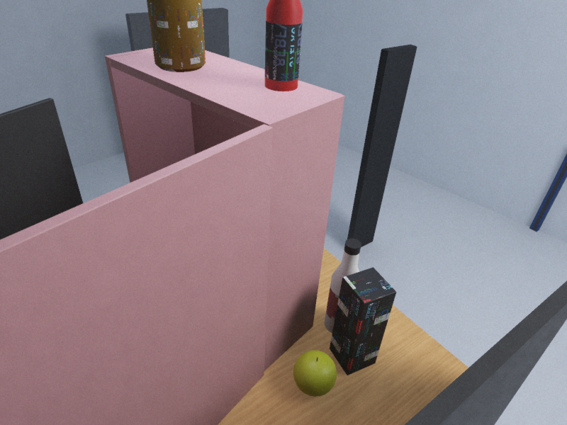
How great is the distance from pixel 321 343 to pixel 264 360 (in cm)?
14.1

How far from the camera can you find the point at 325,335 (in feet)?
2.841

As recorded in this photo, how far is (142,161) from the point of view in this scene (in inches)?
32.44

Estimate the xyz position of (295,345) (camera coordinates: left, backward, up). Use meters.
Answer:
(-0.024, -0.841, -0.277)

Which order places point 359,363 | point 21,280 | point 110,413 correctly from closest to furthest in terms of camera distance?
1. point 21,280
2. point 110,413
3. point 359,363

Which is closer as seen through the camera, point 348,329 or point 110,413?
point 110,413

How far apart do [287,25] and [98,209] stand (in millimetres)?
357

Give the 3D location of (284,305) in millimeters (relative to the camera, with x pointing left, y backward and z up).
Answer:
(-2, -732, -169)

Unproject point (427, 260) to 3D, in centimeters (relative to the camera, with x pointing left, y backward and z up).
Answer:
(-86.8, -244.2, -28.9)

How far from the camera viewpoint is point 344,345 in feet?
2.525

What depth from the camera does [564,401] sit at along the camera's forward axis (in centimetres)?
173.3

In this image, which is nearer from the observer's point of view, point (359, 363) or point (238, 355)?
point (238, 355)

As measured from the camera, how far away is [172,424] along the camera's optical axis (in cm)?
57.3

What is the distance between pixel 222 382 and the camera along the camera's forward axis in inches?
25.52

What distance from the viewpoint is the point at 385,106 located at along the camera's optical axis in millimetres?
1962

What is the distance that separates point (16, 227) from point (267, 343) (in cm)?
46.2

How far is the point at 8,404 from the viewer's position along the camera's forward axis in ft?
1.118

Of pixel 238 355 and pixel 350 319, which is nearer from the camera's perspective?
pixel 238 355

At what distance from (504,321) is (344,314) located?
1724 mm

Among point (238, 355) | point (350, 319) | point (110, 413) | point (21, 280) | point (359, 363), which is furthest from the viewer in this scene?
point (359, 363)

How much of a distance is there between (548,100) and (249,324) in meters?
2.563

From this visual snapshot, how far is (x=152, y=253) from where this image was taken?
0.406 m

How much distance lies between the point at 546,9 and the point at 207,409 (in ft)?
8.835
